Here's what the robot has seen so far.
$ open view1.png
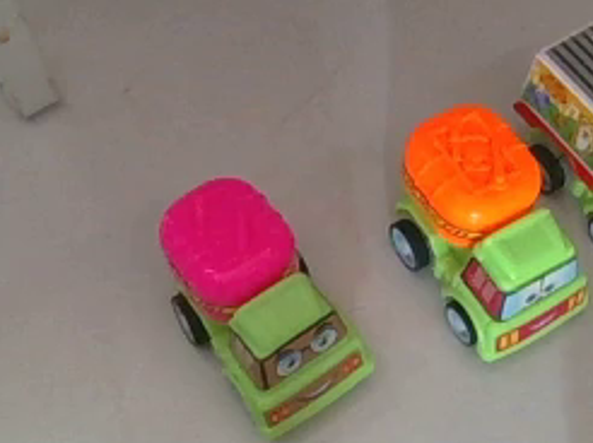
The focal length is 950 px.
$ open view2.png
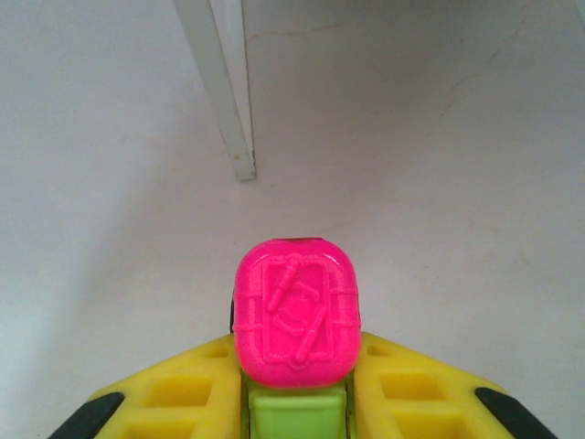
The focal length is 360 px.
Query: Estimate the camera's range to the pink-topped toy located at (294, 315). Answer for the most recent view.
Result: Its depth is about 0.070 m.
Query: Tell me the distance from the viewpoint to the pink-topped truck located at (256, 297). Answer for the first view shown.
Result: Approximately 0.197 m.
